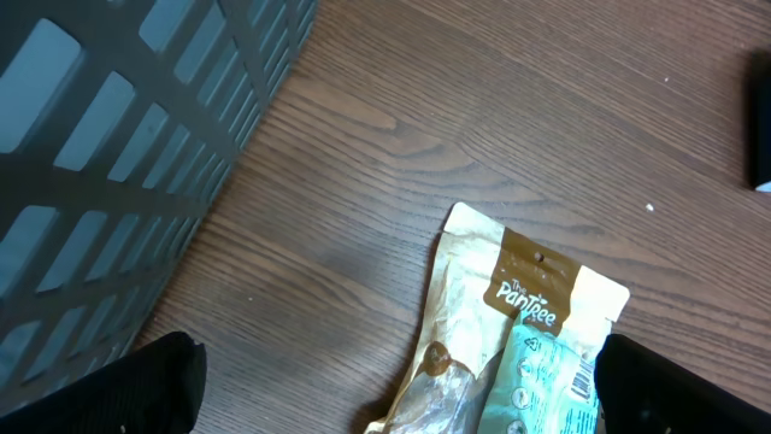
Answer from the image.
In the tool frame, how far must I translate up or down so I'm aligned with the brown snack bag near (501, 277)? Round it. 9 centimeters down.
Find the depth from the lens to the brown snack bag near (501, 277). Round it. Around 28 centimeters.
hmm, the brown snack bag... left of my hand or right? Right!
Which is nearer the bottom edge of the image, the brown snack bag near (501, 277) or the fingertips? The fingertips.
